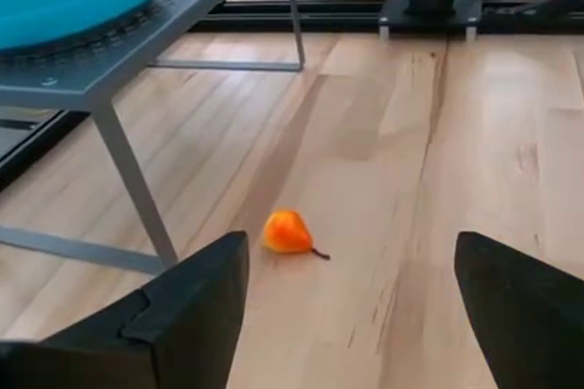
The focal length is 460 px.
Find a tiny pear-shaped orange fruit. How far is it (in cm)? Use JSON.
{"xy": [286, 234], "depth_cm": 32.5}
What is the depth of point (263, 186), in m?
0.400
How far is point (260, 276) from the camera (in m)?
0.326
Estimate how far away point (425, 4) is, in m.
0.580
